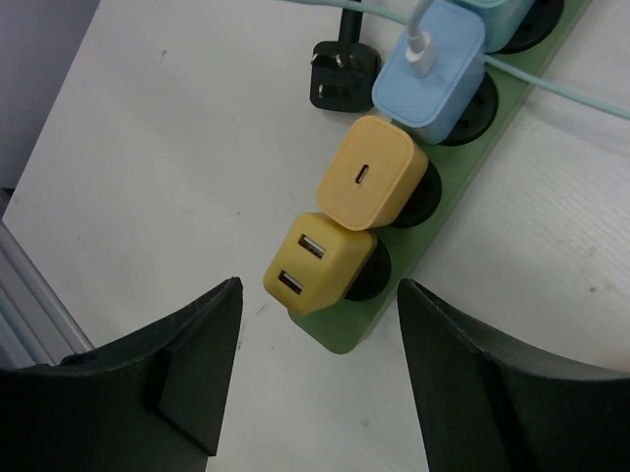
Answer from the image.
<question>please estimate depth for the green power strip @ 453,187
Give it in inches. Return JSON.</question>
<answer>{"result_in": 7.0}</answer>
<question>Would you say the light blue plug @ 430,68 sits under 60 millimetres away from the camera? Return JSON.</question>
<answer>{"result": false}</answer>
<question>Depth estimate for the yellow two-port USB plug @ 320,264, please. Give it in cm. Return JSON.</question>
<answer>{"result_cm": 15.4}</answer>
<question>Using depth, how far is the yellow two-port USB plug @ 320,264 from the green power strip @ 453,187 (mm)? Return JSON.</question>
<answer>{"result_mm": 74}</answer>
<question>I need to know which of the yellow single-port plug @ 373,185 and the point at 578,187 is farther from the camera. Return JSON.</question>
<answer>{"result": "point at 578,187"}</answer>
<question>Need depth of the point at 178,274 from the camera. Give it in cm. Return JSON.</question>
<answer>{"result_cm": 28.3}</answer>
